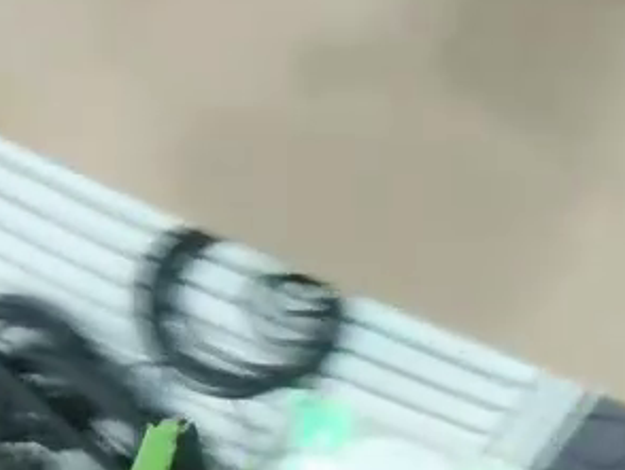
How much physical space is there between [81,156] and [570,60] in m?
0.286

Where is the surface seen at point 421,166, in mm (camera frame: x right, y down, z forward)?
(60, -38, 423)

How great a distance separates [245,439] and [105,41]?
0.419m

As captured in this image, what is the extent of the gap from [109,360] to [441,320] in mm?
360

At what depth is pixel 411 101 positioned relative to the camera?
408mm

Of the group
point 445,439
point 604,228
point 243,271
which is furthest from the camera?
point 445,439

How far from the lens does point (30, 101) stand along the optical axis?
1.454ft

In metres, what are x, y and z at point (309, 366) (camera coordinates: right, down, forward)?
(-0.004, 0.111, 0.652)

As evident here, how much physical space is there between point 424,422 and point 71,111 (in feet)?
1.357

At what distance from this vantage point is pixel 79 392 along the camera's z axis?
2.271 ft

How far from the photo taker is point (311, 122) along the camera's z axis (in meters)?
0.422

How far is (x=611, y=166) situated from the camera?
1.331ft

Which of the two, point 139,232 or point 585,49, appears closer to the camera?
point 585,49

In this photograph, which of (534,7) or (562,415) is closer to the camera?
(534,7)

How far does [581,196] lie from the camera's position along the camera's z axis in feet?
1.365

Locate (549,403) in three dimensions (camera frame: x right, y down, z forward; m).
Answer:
(0.206, 0.150, 0.651)

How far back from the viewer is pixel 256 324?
0.648 meters

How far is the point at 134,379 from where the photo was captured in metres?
0.698

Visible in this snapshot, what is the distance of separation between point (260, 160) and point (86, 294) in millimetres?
307

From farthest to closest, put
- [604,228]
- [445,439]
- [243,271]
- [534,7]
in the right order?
1. [445,439]
2. [243,271]
3. [604,228]
4. [534,7]

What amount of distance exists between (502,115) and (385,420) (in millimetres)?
363

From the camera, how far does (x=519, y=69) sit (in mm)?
390

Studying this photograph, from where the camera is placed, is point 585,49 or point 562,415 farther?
point 562,415
